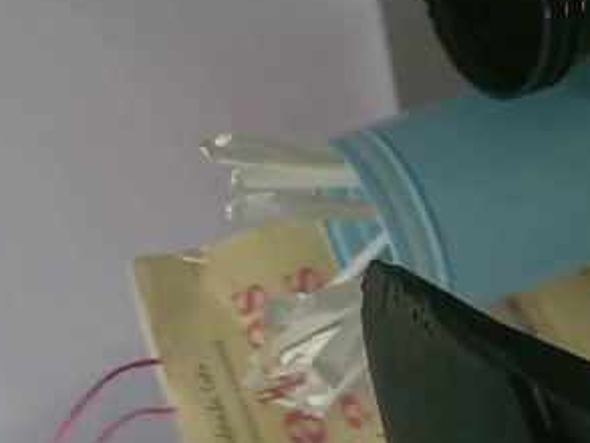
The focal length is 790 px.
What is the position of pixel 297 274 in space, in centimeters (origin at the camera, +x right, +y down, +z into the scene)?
(0.0, 3.1, 48.6)

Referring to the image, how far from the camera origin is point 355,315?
361 millimetres

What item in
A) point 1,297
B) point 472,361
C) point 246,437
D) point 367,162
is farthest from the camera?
point 1,297

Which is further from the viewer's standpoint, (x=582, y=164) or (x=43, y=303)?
(x=43, y=303)

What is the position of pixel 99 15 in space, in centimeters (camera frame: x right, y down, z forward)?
(-15.9, -16.9, 62.1)

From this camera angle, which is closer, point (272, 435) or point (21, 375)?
point (272, 435)

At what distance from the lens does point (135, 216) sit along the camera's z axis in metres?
0.703

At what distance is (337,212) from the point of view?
363 mm

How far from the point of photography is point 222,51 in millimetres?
669

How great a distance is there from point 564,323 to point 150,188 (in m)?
0.363

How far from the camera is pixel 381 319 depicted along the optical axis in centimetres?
14.2

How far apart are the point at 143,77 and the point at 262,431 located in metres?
0.339

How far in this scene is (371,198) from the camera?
1.178 feet

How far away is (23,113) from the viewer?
631 mm

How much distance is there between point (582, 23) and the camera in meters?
0.290

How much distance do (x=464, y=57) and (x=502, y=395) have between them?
26.7 cm

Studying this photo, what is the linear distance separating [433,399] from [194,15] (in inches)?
22.68

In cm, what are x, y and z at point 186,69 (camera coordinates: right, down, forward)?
(-9.3, -13.0, 66.5)

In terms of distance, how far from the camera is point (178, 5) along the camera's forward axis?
64.0 cm

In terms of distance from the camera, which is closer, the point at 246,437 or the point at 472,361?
the point at 472,361

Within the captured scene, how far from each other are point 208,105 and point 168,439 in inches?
13.91

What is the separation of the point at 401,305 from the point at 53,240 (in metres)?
0.600

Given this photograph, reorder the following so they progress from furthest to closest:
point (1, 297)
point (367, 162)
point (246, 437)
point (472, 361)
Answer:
point (1, 297) → point (246, 437) → point (367, 162) → point (472, 361)
